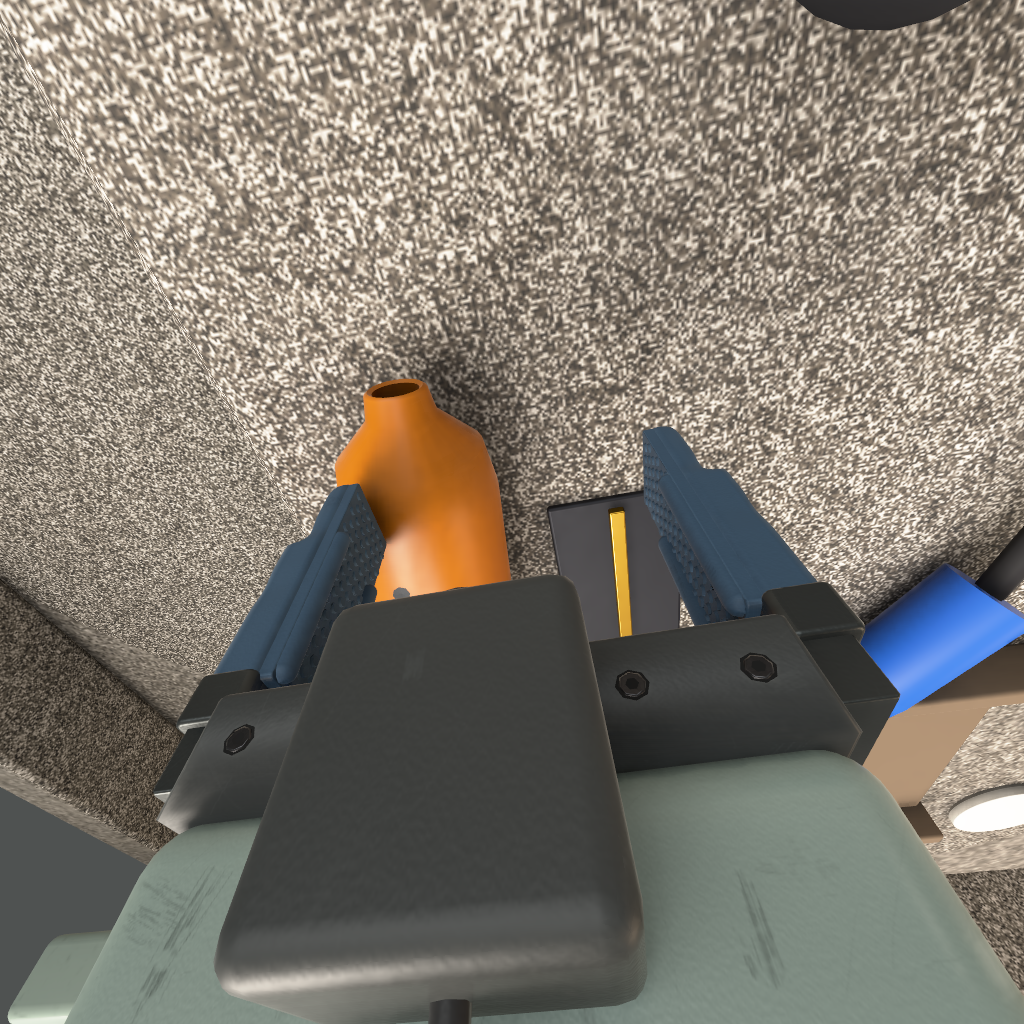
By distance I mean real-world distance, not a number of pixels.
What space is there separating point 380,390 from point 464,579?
8.2 cm

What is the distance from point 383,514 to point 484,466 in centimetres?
4.3

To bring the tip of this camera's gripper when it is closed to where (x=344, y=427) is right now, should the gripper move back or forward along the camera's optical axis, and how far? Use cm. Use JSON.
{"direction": "forward", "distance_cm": 5.3}

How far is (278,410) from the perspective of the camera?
0.205 m

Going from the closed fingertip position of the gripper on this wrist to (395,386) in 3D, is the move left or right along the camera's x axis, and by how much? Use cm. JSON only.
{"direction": "left", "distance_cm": 4.4}

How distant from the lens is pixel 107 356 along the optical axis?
0.949 m

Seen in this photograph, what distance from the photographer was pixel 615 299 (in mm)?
181

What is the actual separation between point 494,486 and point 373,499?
0.162ft

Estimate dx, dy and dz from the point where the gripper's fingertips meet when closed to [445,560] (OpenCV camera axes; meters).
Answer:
(-0.023, 0.026, 0.019)

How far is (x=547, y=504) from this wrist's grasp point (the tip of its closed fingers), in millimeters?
83

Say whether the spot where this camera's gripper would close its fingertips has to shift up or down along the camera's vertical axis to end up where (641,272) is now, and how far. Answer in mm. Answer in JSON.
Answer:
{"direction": "up", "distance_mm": 85}

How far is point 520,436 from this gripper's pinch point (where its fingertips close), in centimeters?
6.4

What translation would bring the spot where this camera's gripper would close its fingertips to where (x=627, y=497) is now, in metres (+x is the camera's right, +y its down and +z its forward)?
(0.061, 0.000, 0.073)

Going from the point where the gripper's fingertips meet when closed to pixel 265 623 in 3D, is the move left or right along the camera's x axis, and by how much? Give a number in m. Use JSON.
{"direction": "left", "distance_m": 0.054}

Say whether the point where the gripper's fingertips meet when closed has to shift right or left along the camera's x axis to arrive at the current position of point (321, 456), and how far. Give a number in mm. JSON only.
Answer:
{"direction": "left", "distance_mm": 90}

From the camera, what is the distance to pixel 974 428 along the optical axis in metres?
0.217

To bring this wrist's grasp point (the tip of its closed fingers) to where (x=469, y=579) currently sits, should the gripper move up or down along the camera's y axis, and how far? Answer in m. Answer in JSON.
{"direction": "down", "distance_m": 0.035}

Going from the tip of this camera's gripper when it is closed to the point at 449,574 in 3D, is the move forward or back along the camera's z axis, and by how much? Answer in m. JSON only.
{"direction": "forward", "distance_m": 0.023}

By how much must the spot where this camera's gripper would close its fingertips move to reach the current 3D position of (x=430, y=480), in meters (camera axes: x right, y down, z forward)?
(-0.027, -0.004, 0.004)

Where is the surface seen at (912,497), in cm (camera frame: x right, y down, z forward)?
(21.1, -0.8, 23.9)
